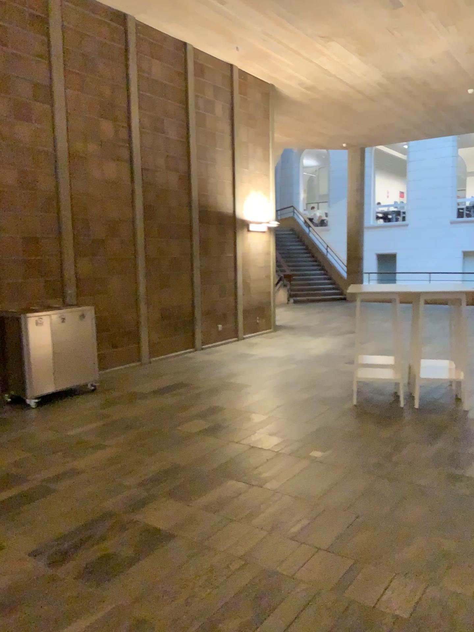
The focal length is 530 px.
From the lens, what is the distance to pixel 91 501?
11.1 feet

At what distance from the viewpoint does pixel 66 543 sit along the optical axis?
2.89 m

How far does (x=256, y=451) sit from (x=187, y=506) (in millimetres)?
983

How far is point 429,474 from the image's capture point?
3.66 m

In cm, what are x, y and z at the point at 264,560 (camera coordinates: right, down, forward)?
(13, 126, 270)

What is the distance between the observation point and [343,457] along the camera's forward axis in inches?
158

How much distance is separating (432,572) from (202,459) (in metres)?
1.91

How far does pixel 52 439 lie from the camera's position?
4496mm

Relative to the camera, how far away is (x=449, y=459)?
12.8 feet

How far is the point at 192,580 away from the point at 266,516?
28.4 inches

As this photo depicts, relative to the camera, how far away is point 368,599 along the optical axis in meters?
2.38

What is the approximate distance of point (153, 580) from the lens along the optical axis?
2.55 m

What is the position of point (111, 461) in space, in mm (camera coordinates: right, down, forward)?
(-963, 1120, 4012)

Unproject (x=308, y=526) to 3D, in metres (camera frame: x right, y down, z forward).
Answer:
(0.40, 1.21, 3.02)

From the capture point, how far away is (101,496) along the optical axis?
3443 millimetres
